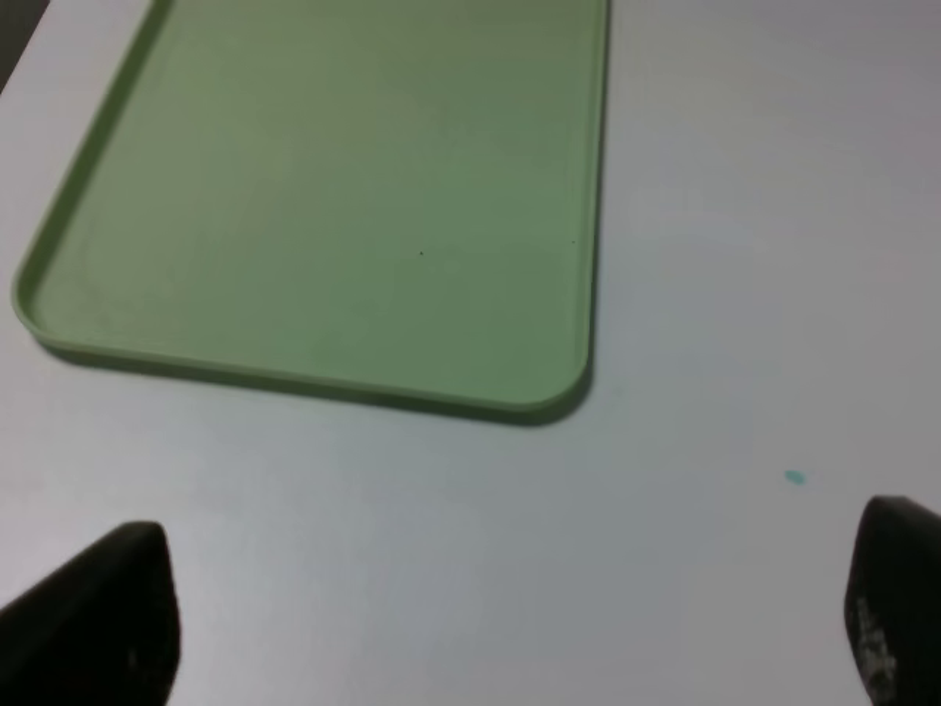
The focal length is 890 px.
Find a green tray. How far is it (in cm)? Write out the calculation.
Location: (328, 197)
Opposite edges: (65, 181), (595, 208)
Size in pixels = √((595 − 65)² + (208 − 181)²) = 531 px
Real size ≈ 26.4 cm
Distance = focal length × real size / size in pixels = 890 × 26.4 / 531 = 44.2 cm
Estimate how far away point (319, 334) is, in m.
0.408
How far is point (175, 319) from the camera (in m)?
0.407
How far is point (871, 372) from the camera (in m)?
0.420
